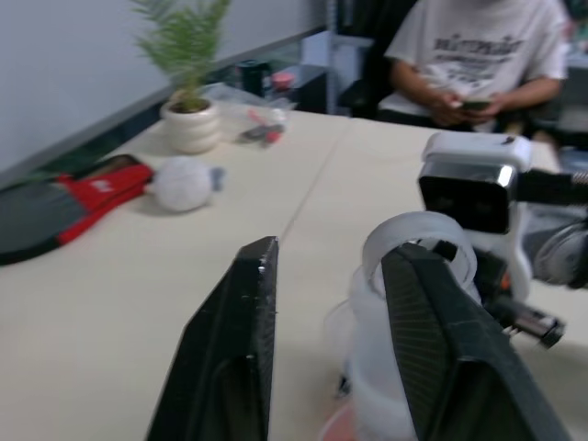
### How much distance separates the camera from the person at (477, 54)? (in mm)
1114 mm.

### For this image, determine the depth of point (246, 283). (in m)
0.073 m.

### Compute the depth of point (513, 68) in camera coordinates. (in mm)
1109 mm.

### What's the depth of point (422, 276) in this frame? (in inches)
3.0 in.

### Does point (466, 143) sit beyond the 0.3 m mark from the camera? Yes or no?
No.

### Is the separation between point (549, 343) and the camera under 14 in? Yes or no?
Yes.

